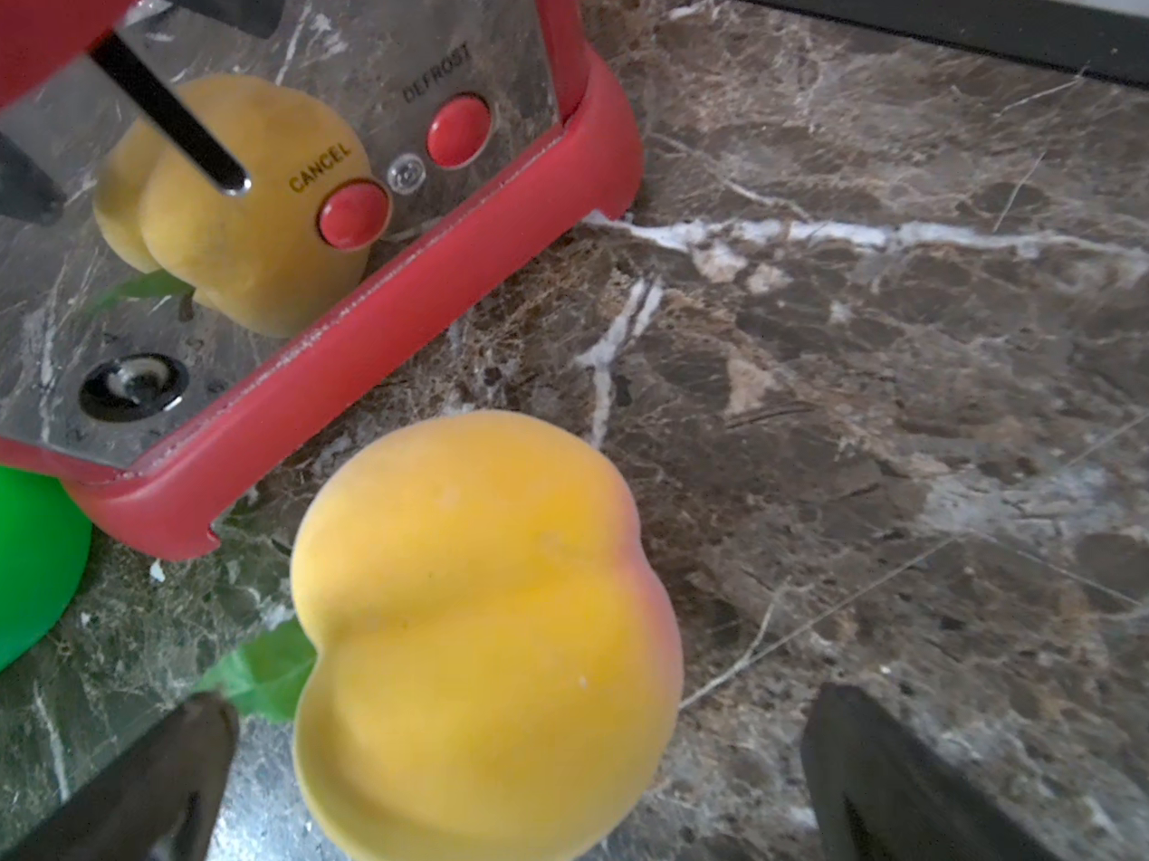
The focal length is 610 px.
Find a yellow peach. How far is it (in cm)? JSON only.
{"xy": [486, 711], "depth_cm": 9.5}
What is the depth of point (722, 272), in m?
0.174
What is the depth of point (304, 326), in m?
0.143
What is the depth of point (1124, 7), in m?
0.179
